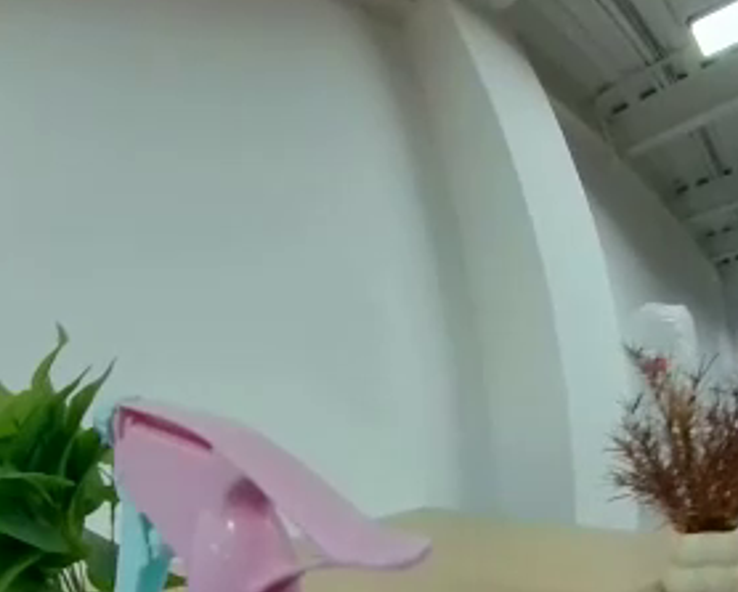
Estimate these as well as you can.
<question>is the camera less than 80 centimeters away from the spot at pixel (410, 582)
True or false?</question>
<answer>True</answer>
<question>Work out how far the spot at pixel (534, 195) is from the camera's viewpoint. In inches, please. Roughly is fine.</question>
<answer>57</answer>
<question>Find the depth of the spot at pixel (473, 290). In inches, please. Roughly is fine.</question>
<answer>57</answer>
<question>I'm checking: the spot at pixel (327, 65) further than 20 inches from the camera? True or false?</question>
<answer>True</answer>
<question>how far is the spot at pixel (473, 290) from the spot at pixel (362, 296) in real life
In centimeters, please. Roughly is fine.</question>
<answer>51</answer>
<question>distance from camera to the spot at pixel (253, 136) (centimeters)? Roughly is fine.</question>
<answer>108</answer>
